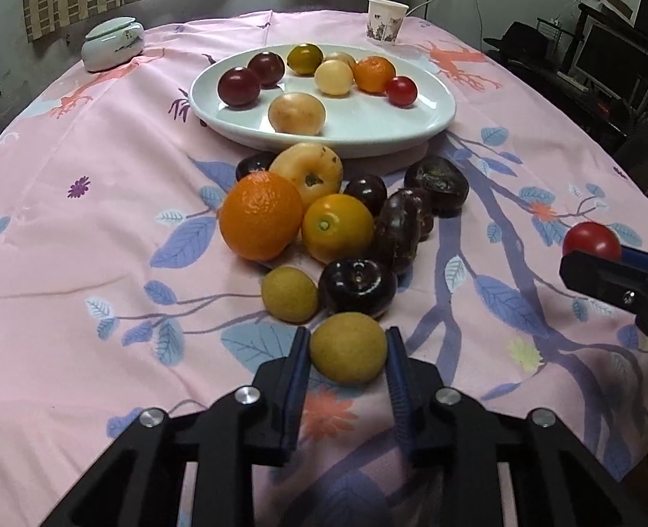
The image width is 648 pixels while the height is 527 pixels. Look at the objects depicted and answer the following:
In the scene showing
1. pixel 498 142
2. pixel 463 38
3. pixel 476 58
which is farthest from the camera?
pixel 463 38

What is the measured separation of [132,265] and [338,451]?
152 millimetres

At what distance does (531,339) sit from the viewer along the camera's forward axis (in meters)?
0.150

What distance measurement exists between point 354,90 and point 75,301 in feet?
1.049

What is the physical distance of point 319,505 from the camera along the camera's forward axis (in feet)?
0.277

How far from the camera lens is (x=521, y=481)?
0.177 feet

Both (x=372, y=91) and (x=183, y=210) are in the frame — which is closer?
(x=183, y=210)

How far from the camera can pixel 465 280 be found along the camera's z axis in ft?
0.581

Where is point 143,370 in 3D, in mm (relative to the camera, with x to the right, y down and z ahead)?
(-88, 52, 131)

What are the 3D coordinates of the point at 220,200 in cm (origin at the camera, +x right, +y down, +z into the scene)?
(-6.6, -3.9, 19.5)

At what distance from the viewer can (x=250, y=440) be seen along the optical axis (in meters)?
0.069

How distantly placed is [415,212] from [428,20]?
1319 millimetres

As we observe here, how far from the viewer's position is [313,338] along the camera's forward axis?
0.113 meters

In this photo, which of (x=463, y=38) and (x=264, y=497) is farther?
(x=463, y=38)

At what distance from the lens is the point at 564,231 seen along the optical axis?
20.2 cm

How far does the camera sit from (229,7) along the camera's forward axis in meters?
0.870

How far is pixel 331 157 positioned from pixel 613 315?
8.69 inches

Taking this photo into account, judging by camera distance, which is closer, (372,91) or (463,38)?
(372,91)

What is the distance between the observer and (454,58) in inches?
16.75

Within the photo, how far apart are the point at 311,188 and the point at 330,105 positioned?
146mm

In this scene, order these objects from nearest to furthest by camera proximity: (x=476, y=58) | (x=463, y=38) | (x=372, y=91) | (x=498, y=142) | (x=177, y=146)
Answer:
1. (x=177, y=146)
2. (x=498, y=142)
3. (x=372, y=91)
4. (x=476, y=58)
5. (x=463, y=38)

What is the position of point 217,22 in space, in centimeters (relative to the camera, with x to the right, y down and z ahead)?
(-25.2, -53.6, 54.4)

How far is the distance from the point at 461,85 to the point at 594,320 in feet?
1.146
